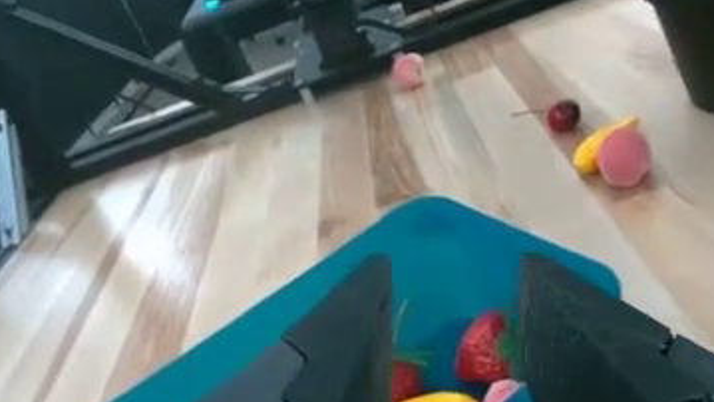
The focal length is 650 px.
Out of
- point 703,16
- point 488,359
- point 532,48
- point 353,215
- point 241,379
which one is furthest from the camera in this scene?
point 532,48

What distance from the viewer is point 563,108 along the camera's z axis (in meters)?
0.444

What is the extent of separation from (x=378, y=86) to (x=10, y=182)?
1.277 feet

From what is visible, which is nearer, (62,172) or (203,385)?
(203,385)

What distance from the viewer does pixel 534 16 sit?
671 millimetres

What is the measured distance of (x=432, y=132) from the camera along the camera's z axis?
1.727 feet

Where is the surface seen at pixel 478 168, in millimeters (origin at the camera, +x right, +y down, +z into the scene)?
(86, -23, 452)

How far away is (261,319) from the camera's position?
11.11 inches

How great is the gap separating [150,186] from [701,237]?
1.700ft

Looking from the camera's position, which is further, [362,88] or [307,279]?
[362,88]

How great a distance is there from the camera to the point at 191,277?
473mm

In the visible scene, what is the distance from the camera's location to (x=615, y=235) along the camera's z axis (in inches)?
13.33

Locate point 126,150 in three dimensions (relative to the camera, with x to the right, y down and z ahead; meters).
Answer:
(-0.258, -0.058, 0.738)

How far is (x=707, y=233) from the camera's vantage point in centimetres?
31.4

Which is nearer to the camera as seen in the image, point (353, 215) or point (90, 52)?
point (353, 215)

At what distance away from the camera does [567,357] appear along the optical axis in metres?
0.080

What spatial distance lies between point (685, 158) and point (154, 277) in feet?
1.231

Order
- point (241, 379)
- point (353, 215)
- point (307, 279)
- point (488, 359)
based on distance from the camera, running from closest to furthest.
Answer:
point (241, 379) < point (488, 359) < point (307, 279) < point (353, 215)

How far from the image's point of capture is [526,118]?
1.593ft

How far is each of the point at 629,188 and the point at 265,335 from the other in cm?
22.5

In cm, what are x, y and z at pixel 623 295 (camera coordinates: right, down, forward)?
(12.7, 4.5, 30.2)

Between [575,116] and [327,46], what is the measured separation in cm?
32.5

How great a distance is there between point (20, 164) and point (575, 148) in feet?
1.896
